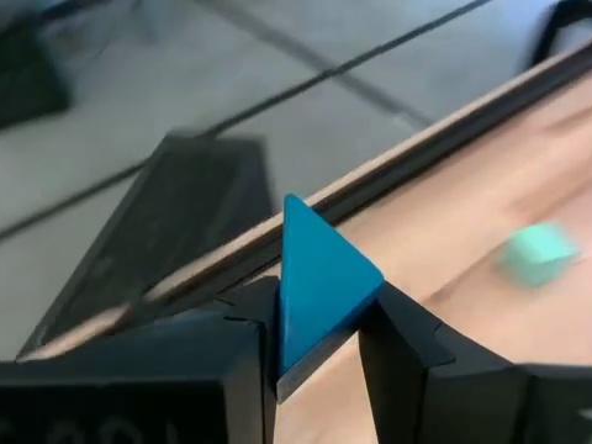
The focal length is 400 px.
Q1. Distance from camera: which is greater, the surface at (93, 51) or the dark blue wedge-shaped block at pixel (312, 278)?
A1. Looking at the surface at (93, 51) and the dark blue wedge-shaped block at pixel (312, 278), the one further back is the surface at (93, 51).

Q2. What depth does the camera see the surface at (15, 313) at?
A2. The distance between the lens and the surface at (15, 313) is 52.2 inches.

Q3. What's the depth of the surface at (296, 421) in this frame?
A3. From the lens, the surface at (296, 421) is about 9.9 inches away.

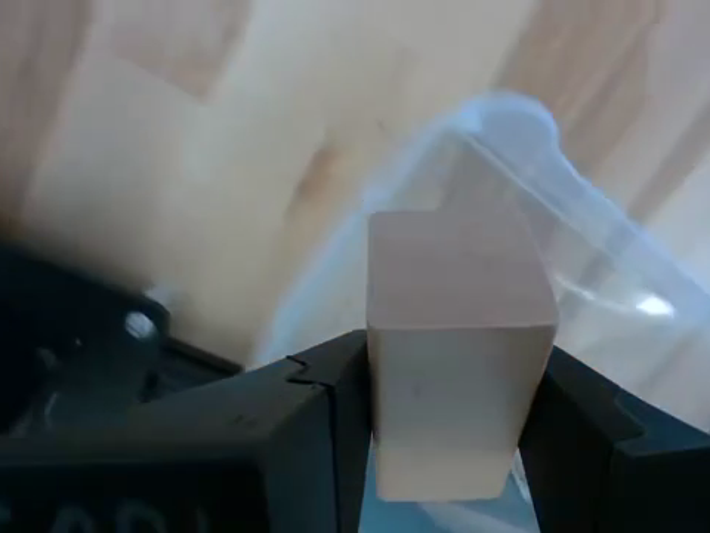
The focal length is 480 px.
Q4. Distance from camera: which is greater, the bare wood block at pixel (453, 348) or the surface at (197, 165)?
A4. Looking at the bare wood block at pixel (453, 348) and the surface at (197, 165), the one further back is the surface at (197, 165).

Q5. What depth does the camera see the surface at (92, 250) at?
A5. The distance between the lens and the surface at (92, 250) is 8.0 inches.

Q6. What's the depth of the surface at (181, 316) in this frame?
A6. From the lens, the surface at (181, 316) is about 8.5 inches away.

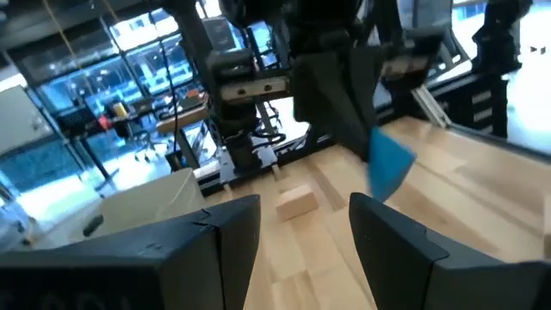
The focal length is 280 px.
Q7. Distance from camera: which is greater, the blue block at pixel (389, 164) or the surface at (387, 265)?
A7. Looking at the blue block at pixel (389, 164) and the surface at (387, 265), the one further back is the blue block at pixel (389, 164).

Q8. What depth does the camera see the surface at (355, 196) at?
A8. The distance between the lens and the surface at (355, 196) is 4.0 inches.

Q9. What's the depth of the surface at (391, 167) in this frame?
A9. From the lens, the surface at (391, 167) is about 6.2 inches away.

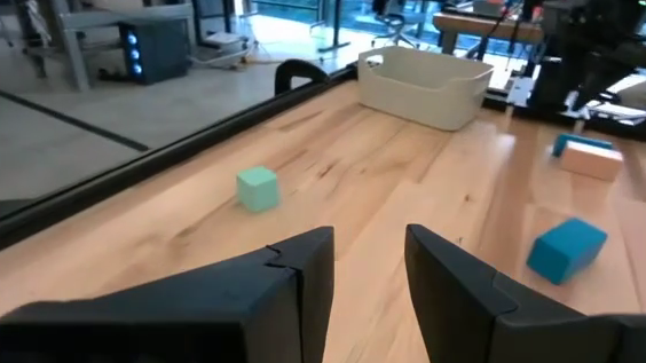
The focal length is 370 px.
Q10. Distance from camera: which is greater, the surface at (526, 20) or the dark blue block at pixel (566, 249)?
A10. Looking at the surface at (526, 20) and the dark blue block at pixel (566, 249), the one further back is the surface at (526, 20).

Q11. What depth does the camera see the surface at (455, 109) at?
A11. The distance between the lens and the surface at (455, 109) is 20.5 inches.

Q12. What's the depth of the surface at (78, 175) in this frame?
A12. From the lens, the surface at (78, 175) is about 72.9 inches away.

